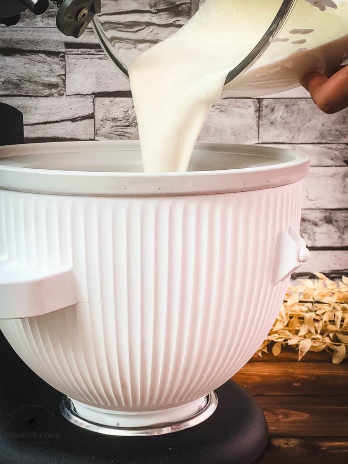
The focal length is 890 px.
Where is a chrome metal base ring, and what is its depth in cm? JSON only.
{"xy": [139, 430], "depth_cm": 65.5}
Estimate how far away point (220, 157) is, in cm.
74.3
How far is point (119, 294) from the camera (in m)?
0.58
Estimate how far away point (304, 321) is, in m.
0.86
